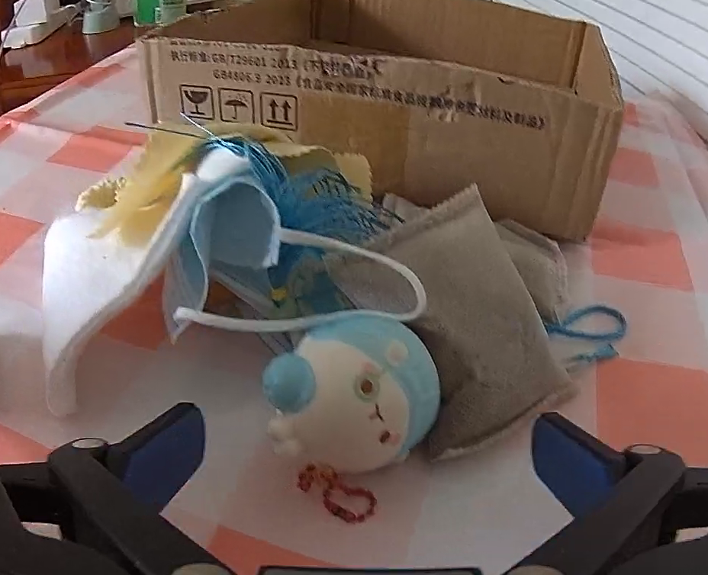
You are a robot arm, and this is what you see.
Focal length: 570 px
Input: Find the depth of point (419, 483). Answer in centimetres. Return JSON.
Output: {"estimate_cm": 16.8}
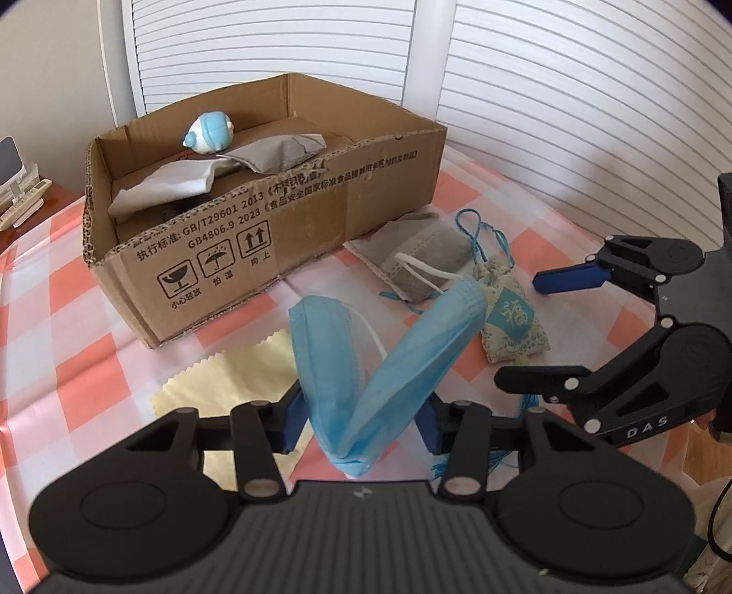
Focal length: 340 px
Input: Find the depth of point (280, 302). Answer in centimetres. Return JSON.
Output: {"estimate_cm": 20.8}
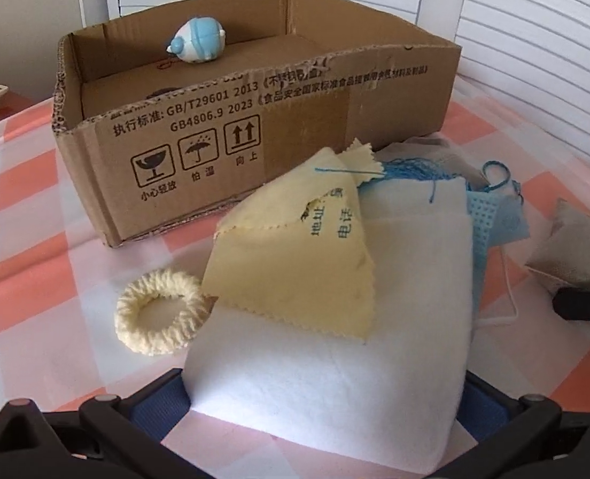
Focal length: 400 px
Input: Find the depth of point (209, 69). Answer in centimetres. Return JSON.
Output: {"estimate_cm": 33.6}
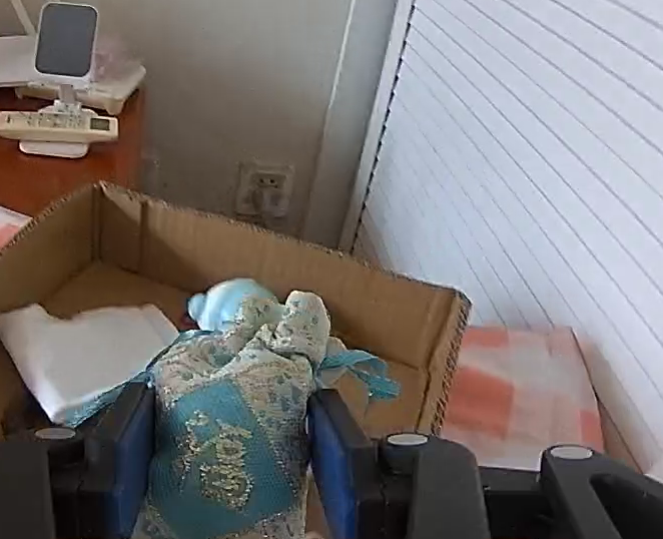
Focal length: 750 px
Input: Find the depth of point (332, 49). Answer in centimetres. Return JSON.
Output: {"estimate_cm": 100.9}
